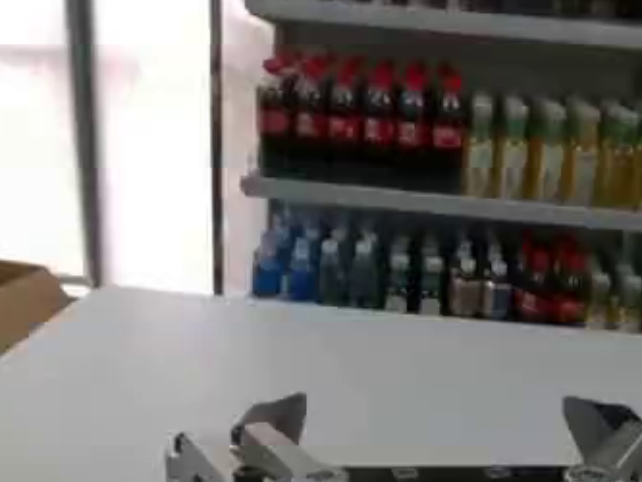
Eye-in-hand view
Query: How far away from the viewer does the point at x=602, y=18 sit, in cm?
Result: Estimated at 121.4 cm.
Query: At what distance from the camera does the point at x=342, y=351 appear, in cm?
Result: Around 51.2 cm.
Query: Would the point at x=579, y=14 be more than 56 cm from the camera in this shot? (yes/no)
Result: Yes
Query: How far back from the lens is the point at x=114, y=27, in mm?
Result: Around 1988 mm.
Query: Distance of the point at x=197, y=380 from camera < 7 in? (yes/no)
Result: No
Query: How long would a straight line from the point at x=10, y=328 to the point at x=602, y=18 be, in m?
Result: I'd say 1.770 m.
